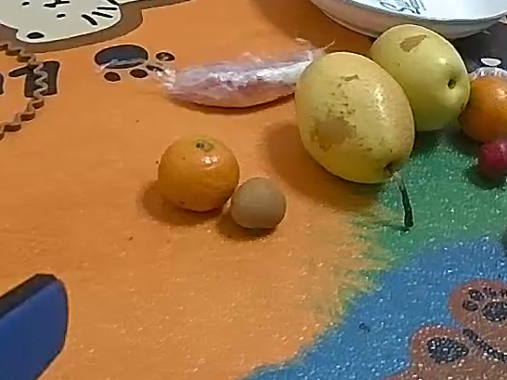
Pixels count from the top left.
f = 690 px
1. For the small red fruit near [499, 157] to end up at the mandarin, does it shift right or left? Return JSON.
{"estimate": "left"}
2. Considering only the image's vertical axis, to reach the small red fruit near [499, 157], which way does the yellow-green apple need to move? Return JSON.
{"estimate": "down"}
3. Seen from the wrist camera, is moving the kiwi toward the big yellow pear a move to the right or to the left? Return JSON.
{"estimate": "right"}
